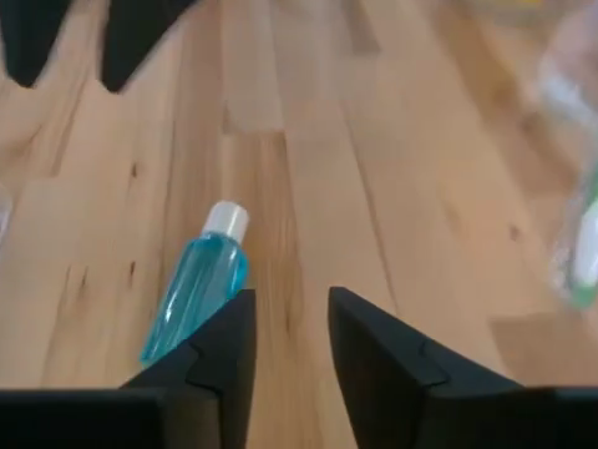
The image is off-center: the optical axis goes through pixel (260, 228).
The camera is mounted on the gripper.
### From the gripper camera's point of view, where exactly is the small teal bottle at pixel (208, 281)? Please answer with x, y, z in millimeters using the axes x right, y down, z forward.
(-25, 26, 199)

